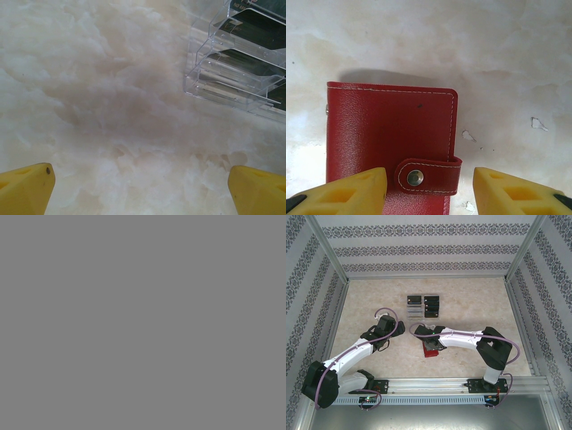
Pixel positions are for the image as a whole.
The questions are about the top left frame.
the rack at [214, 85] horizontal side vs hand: right
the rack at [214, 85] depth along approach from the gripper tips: 16.0 cm
